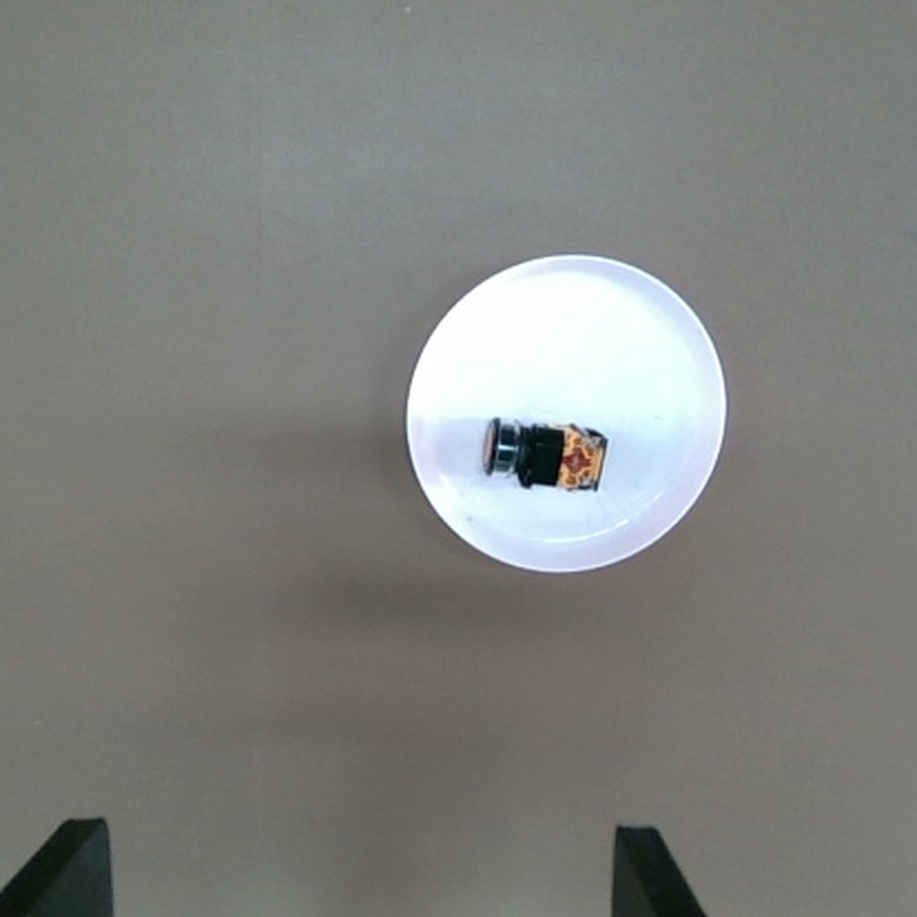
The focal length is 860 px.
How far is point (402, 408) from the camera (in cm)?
51.4
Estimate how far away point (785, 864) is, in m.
0.605
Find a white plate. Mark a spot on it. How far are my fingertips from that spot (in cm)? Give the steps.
Where the fingertips would meet: at (369, 847), depth ≈ 16.4 cm
White plate: at (570, 337), depth ≈ 50.0 cm
Forward = object depth - fingertip depth = 50.0 - 16.4 = 33.6 cm
Right of the fingertips ≈ 9.5 cm
Down from the fingertips ≈ -17.5 cm
Straight-line distance = √(forward² + right² + down²) = √(33.6² + 9.5² + (-17.5)²) = 39.1 cm
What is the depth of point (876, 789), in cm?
58.8
